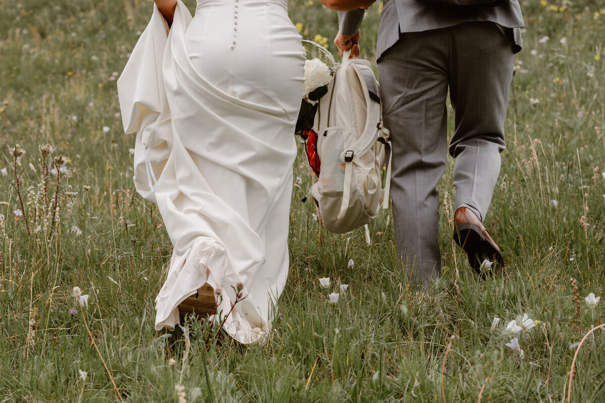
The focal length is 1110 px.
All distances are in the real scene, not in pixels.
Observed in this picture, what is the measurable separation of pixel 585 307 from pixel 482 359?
3.06ft

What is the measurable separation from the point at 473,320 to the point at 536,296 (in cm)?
31

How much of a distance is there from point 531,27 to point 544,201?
10.7 metres

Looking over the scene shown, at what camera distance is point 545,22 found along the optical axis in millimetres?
16953

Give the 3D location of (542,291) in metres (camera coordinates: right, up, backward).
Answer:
(1.09, -0.41, -5.01)

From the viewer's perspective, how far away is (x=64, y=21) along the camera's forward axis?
77.0 feet

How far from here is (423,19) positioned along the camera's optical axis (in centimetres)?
503

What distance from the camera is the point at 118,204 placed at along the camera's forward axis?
281 inches

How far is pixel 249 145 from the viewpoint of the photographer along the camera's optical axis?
15.6 feet

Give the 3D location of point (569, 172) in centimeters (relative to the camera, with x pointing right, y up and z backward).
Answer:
(194, 21, -802)

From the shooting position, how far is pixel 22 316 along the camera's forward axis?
5008 mm

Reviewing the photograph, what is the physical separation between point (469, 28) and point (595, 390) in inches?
81.4

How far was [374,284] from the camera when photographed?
18.7 ft

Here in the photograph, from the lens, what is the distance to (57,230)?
6578 mm

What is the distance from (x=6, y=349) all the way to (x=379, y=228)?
321 cm

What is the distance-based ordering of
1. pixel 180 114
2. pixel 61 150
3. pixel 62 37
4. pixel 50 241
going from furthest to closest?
pixel 62 37 > pixel 61 150 > pixel 50 241 > pixel 180 114

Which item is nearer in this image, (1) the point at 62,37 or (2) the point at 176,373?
(2) the point at 176,373

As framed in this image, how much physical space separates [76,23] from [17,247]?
708 inches

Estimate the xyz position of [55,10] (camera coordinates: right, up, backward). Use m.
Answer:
(-5.61, 4.34, -25.11)

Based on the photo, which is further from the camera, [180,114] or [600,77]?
[600,77]

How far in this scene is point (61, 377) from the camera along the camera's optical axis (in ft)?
13.1

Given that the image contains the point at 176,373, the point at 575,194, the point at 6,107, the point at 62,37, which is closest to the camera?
the point at 176,373

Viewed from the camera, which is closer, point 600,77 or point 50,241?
point 50,241
